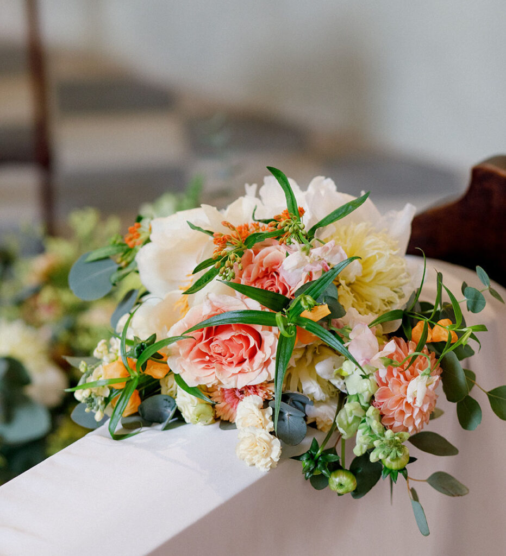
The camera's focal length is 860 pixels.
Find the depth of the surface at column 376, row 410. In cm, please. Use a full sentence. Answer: The surface at column 376, row 410 lies at roughly 65.6 cm from the camera.
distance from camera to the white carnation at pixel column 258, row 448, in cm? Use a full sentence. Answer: The range from the camera to the white carnation at pixel column 258, row 448 is 67.7 cm.
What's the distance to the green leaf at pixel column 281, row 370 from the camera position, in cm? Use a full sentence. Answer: In camera coordinates, the green leaf at pixel column 281, row 370 has a depth of 65.5 cm.
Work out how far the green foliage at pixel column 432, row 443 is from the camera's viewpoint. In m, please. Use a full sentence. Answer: From the viewpoint of this photo, the green foliage at pixel column 432, row 443 is 0.738 m away.
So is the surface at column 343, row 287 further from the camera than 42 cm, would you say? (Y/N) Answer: Y
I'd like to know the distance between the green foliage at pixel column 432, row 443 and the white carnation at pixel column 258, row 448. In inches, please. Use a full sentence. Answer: The estimated distance from the white carnation at pixel column 258, row 448 to the green foliage at pixel column 432, row 443 is 6.4 in.
